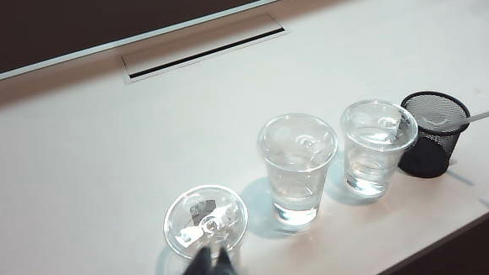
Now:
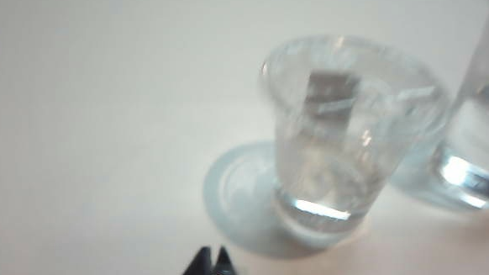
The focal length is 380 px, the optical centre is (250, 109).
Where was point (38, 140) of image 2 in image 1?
out of view
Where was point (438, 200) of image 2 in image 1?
[278, 232]
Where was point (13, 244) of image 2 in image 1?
out of view
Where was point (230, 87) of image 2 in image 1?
[153, 198]
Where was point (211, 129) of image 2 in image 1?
[150, 236]
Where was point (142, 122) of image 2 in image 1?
[107, 248]
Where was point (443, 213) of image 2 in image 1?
[281, 239]
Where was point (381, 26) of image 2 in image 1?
[239, 101]
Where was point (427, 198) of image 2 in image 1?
[273, 233]
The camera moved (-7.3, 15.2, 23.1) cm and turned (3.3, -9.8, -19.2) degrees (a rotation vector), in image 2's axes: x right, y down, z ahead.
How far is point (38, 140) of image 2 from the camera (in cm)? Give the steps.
Match in image 1: out of view, so can't triangulate
Depth ≈ 30.0 cm
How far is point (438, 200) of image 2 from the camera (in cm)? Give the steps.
Match in image 1: (278, 232)
Lens distortion: small
Corrected for the turn = (278, 232) rotated by (-3.3, 9.8, 19.2) degrees = (297, 272)
Parallax in x = 297 − 438 = -141 px
Pixels from centre = 297 − 250 = 47 px
Depth = (focal length × move right − pixels from centre × move ahead) ÷ parallax = (380 × (-7.3) − 47 × 23.1) ÷ (-141) = (-2774 − 1085.7) ÷ (-141) = -3859.7 ÷ (-141) = 27.4 cm
